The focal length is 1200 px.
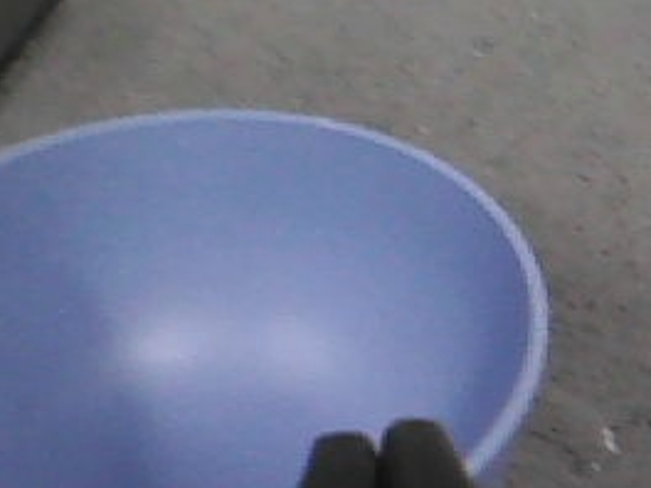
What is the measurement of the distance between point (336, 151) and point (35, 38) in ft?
0.784

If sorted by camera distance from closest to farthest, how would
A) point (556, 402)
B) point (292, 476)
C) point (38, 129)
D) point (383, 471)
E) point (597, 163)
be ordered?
1. point (383, 471)
2. point (292, 476)
3. point (556, 402)
4. point (597, 163)
5. point (38, 129)

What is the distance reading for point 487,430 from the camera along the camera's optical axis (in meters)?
0.235

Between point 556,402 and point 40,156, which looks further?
point 556,402

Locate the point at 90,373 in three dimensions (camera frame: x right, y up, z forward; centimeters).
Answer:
(-5.9, -3.3, 31.1)

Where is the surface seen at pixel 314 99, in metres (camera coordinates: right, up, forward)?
(-0.004, 0.054, 0.446)

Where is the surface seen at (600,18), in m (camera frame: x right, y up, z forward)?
(0.113, 0.093, 0.488)

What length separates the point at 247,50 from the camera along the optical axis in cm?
47.9

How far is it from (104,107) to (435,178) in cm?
20.2

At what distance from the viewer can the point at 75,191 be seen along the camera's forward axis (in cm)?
30.0

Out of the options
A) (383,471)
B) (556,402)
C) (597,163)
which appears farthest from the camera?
(597,163)

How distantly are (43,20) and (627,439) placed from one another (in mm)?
309

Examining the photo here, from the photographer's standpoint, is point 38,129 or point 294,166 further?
point 38,129

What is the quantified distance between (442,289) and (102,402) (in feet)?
0.309

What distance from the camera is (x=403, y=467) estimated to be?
104 mm

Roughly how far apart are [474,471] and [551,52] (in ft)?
0.963

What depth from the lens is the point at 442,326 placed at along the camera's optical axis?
0.278 meters

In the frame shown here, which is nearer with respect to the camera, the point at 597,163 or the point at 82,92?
the point at 597,163

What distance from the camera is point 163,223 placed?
31.0 cm

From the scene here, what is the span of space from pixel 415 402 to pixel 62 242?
96 mm

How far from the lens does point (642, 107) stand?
0.432 metres

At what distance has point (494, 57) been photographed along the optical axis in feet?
1.530

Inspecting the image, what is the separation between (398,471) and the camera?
103 mm
